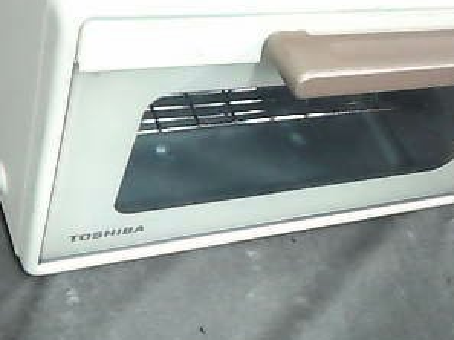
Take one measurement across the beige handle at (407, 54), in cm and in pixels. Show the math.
Real size ≈ 2.4 cm
Endpoints: (407, 33), (409, 89)
Size in the image = √((409 - 407)² + (89 - 33)²) = 56 px
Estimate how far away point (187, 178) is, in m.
0.429
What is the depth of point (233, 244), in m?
0.450
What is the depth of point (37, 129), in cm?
28.2
